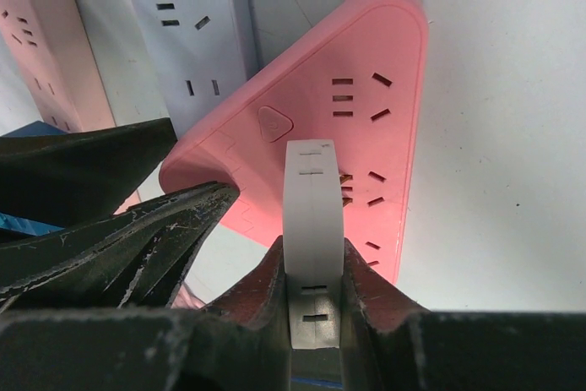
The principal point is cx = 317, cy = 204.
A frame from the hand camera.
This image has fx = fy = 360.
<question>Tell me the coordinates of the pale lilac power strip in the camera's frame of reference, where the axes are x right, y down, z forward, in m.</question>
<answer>(-0.054, -0.065, 0.162)</answer>
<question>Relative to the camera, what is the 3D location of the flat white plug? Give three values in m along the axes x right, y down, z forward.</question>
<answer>(-0.001, 0.000, 0.106)</answer>
